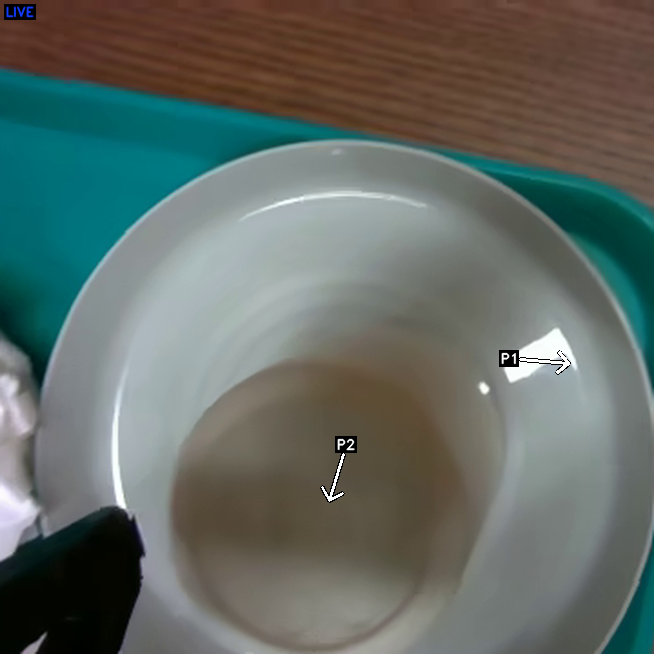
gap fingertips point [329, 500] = 100 mm.
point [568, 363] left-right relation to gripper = Right.
